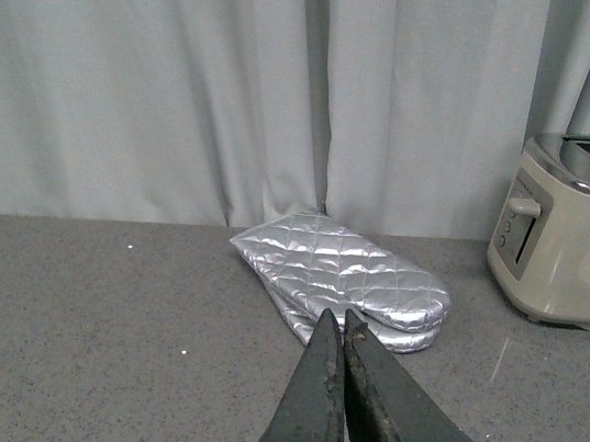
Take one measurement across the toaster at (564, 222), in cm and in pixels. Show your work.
True span ≈ 22.0 cm
Endpoints: (564, 136), (564, 323)
Span in the image = 323 − 136 = 187 px
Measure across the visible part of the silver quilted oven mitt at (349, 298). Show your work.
True span ≈ 27.9 cm
Endpoints: (236, 236), (429, 343)
Span in the image = √((429 − 236)² + (343 − 236)²) = 221 px
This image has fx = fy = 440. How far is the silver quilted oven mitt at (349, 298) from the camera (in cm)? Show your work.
Depth = focal length × true span / span in the image = 440 × 27.9 / 221 = 55.5 cm
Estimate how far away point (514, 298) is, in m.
0.52
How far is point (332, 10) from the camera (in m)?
0.50
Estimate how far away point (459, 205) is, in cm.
65.0
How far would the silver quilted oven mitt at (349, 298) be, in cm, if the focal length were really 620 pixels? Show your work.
Depth = focal length × true span / span in the image = 620 × 27.9 / 221 = 78.3 cm
